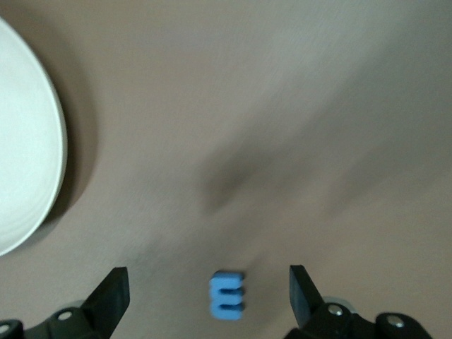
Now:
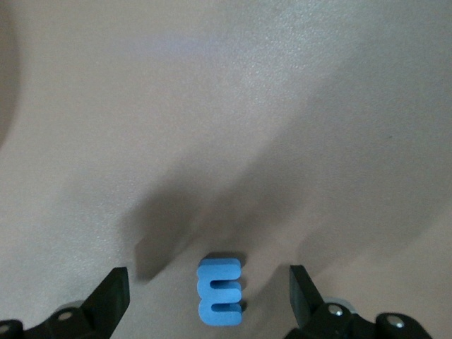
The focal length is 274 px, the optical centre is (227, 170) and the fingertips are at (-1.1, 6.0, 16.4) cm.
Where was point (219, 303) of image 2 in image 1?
[225, 304]
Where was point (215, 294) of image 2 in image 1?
[221, 298]
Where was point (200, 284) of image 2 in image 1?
[211, 291]
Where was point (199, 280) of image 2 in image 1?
[210, 288]
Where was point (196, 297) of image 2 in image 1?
[207, 299]
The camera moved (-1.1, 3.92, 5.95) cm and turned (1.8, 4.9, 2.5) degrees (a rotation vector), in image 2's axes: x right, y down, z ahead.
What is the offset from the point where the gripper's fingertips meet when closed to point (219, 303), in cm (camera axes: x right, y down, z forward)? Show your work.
Match in image 1: (225, 304)
Lens distortion: small
Without the rotation = (225, 304) rotated by (-1.8, -4.9, -2.5) degrees = (207, 316)
Shift in y = 316 − 303 = 13 px
Pixels from centre = 316 − 170 = 146 px
Depth = (focal length × move down − pixels from centre × move ahead) / shift = (274 × 3.92 − 146 × 5.95) / 13 = (1074.08 − 868.7) / 13 = 205.38 / 13 = 15.8 cm
Right of the camera = (x − centre x) × depth / focal length = (219 − 227) × 15.8 / 274 = -0.5 cm
Down from the camera = (y − centre y) × depth / focal length = (303 − 170) × 15.8 / 274 = 7.7 cm
From the fingertips = (right, down, depth) − fingertips = (-0.5, 7.7, 15.8) − (-1.1, 6.0, 16.4) = (0.6, 1.7, -0.6) cm
Between the fingers? maybe
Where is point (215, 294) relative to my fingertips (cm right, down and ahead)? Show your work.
Match in image 1: (221, 298)
Lens distortion: small
Without the rotation = (221, 298) rotated by (-1.8, -4.9, -2.5) degrees = (203, 310)
Shift in y = 310 − 294 = 16 px
Pixels from centre = 310 − 170 = 140 px
Depth = (focal length × move down − pixels from centre × move ahead) / shift = (274 × 3.92 − 140 × 5.95) / 16 = (1074.08 − 833) / 16 = 241.08 / 16 = 15.1 cm
Right of the camera = (x − centre x) × depth / focal length = (215 − 227) × 15.1 / 274 = -0.7 cm
Down from the camera = (y − centre y) × depth / focal length = (294 − 170) × 15.1 / 274 = 6.8 cm
From the fingertips = (right, down, depth) − fingertips = (-0.7, 6.8, 15.1) − (-1.1, 6.0, 16.4) = (0.4, 0.8, -1.3) cm
Between the fingers? yes
